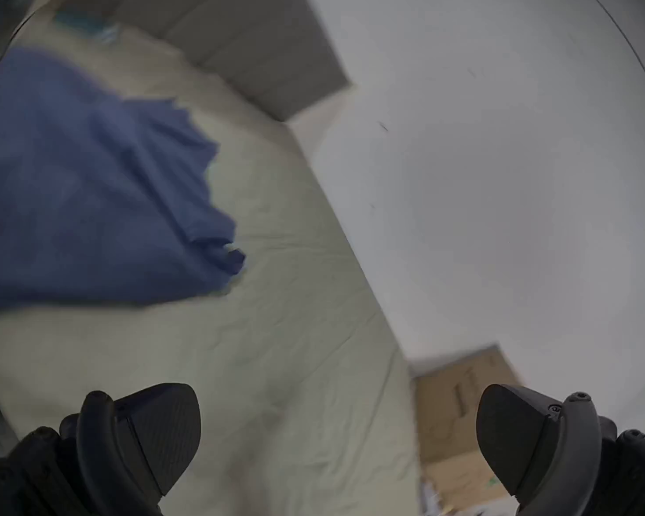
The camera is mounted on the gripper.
camera to the surface at <496, 200> distance pls
Report lengths in cm.
Answer: 92.3 cm.
camera to the surface at <275, 294> distance pls
Report lengths in cm.
Answer: 41.5 cm.
camera to the surface at <404, 266> distance pls
Report lengths in cm.
Answer: 112.2 cm.
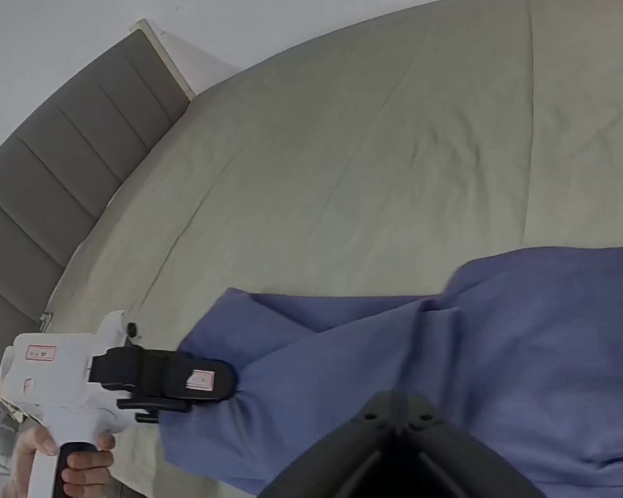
camera to the surface at <148, 68> distance pls
Report lengths in cm.
Answer: 109.1 cm.
camera to the surface at <263, 397> distance pls
Report lengths in cm.
Answer: 25.3 cm.
camera to the surface at <475, 310> distance pls
Report lengths in cm.
Answer: 22.8 cm.
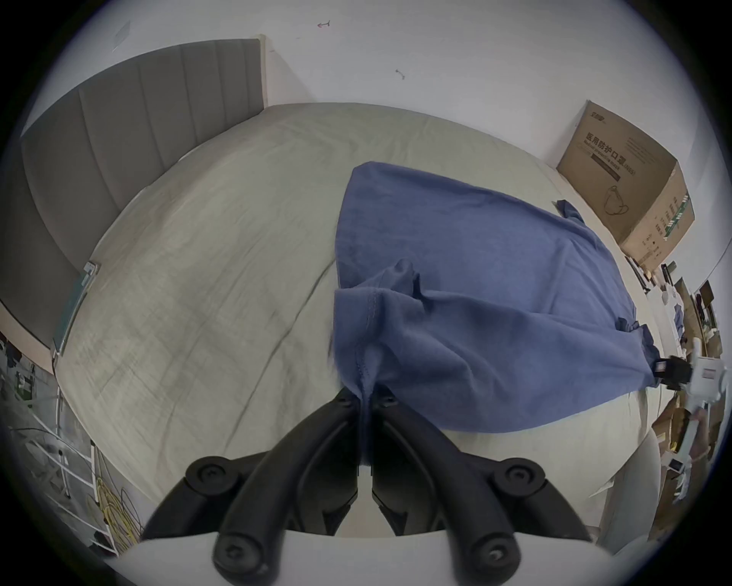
camera to the surface at <503, 303> distance pls
Report lengths in cm.
Answer: 18.9 cm.
camera to the surface at <299, 397> distance pls
Report lengths in cm.
Answer: 13.1 cm.
camera to the surface at <287, 207> distance pls
Report lengths in cm.
Answer: 23.5 cm.
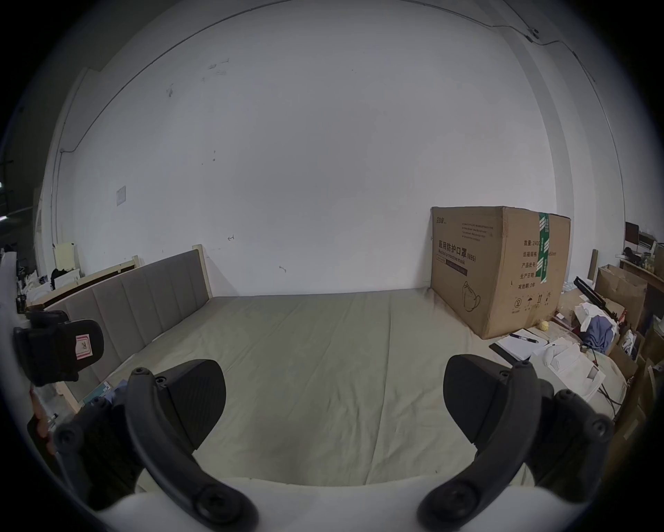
camera to the surface at <483, 236> distance pls
Report lengths in cm.
Answer: 58.9 cm.
camera to the surface at <262, 198> distance pls
Report lengths in cm.
Answer: 108.0 cm.
camera to the surface at <181, 348> distance pls
Report lengths in cm.
Answer: 62.6 cm.
